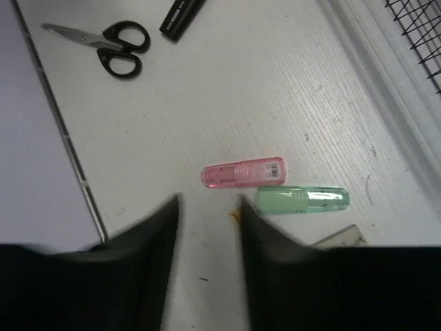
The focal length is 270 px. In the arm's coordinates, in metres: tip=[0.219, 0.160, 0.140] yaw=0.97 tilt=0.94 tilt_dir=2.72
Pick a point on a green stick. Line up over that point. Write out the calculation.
Green stick: at (302, 199)
Where the gripper would land: (243, 190)
Error right in the image ≈ 0.056 m
Error up in the image ≈ -0.008 m
Image right, in the arm's axes = (cos(yaw), sin(yaw)) = (cos(0.97), sin(0.97)) = (0.565, 0.825)
Image up, in the arm's axes = (-sin(yaw), cos(yaw)) = (-0.825, 0.565)
Move = error right × image right + error up × image up = 0.056 × (0.565, 0.825) + (-0.008) × (-0.825, 0.565) = (0.038, 0.042) m
Goal = tip + move = (0.219, 0.160) + (0.038, 0.042) = (0.257, 0.202) m
Distance to move = √(0.038² + 0.042²) = 0.057 m
Lined up already (within 0.02 m)? 0.057 ≥ 0.02, so no
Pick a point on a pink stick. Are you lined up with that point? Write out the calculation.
Pink stick: at (243, 172)
Where the gripper would land: (243, 190)
Error right in the image ≈ 0.000 m
Error up in the image ≈ 0.017 m
Image right, in the arm's axes = (cos(yaw), sin(yaw)) = (cos(0.97), sin(0.97)) = (0.565, 0.825)
Image up, in the arm's axes = (-sin(yaw), cos(yaw)) = (-0.825, 0.565)
Move = error right × image right + error up × image up = 0.000 × (0.565, 0.825) + 0.017 × (-0.825, 0.565) = (-0.014, 0.010) m
Goal = tip + move = (0.219, 0.160) + (-0.014, 0.010) = (0.205, 0.170) m
Distance to move = √((-0.014)² + 0.010²) = 0.017 m
Lined up (within 0.02 m)? 0.017 < 0.02, so yes
